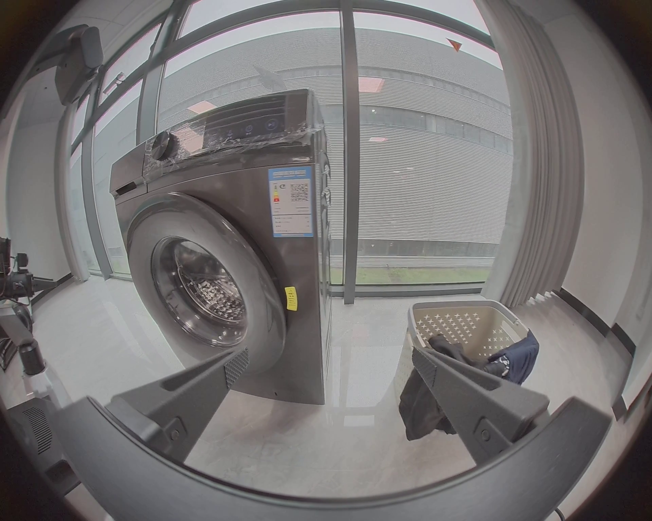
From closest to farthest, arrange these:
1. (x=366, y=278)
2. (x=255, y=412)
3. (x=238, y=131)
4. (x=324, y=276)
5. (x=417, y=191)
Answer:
(x=238, y=131) → (x=324, y=276) → (x=255, y=412) → (x=417, y=191) → (x=366, y=278)

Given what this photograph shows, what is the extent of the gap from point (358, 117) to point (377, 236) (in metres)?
0.679

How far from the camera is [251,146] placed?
22.3 cm

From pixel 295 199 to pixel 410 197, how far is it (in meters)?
0.946

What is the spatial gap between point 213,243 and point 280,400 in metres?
0.586

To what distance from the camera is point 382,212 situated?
3.354ft

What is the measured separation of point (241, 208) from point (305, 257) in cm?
13.4

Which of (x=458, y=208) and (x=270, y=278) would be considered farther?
(x=458, y=208)

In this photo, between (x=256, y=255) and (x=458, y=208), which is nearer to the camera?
(x=256, y=255)

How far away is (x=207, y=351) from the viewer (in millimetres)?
441

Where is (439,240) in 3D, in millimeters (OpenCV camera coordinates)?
(756, -132, 1059)

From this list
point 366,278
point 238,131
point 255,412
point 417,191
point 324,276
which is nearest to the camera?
point 238,131

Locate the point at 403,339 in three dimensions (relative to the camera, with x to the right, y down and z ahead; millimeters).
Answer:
(383, 392, 794)

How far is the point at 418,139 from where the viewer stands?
82.6 cm

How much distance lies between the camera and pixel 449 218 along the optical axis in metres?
0.996

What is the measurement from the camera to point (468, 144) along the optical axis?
2.592ft

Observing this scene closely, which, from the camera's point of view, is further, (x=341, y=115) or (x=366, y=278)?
(x=366, y=278)

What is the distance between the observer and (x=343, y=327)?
0.897 m

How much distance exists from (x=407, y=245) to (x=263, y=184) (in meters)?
1.048

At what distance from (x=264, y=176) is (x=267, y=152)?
0.037m

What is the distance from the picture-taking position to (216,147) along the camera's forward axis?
22.3cm

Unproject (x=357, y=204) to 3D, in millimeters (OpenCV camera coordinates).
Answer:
(154, -281, 862)

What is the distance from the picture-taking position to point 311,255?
0.293 meters
